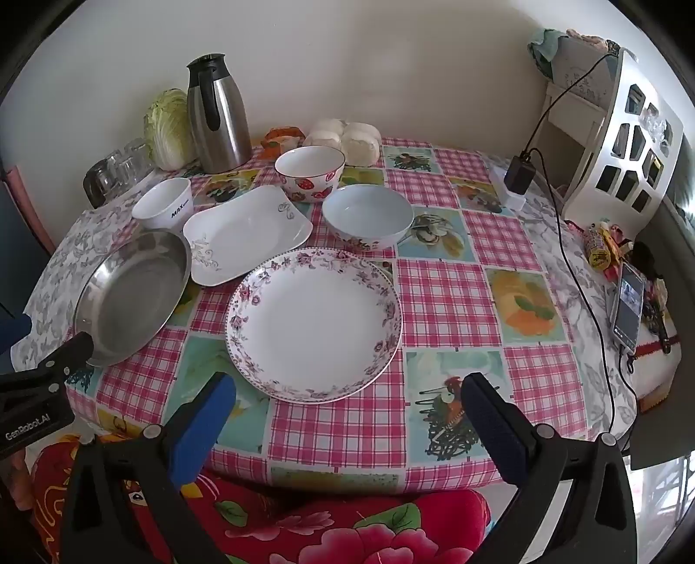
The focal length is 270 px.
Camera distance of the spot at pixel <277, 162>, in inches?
14.9in

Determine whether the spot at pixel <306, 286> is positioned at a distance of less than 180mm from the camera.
no

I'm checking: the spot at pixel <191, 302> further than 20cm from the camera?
yes

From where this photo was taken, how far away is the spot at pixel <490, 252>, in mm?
351mm

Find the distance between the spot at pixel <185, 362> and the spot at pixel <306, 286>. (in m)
0.165m

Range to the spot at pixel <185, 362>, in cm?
24.9cm

